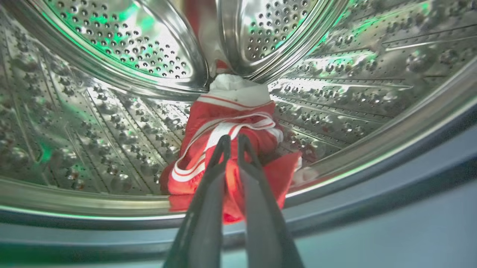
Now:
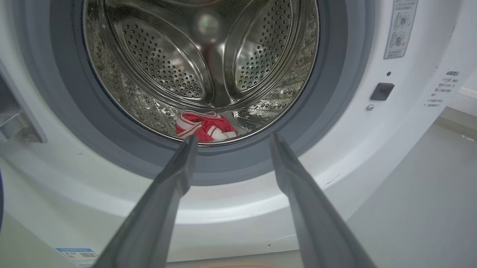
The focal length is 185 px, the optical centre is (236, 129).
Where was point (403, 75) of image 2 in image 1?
out of view
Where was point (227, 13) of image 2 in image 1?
out of view
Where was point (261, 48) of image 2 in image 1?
out of view
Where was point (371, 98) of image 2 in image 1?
out of view
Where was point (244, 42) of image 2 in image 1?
out of view
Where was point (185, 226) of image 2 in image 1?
out of view
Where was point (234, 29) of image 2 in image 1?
out of view
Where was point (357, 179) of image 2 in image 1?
out of view
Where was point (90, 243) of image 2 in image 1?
out of view
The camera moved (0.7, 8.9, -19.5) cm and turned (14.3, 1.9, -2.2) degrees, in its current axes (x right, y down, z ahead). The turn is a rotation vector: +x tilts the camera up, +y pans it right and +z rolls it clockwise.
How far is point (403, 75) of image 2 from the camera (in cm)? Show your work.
In image 1: out of view, so can't triangulate
Depth by eye ~ 20.7 cm
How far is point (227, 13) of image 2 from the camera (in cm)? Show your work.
In image 1: out of view, so can't triangulate
Depth by eye ~ 48.2 cm
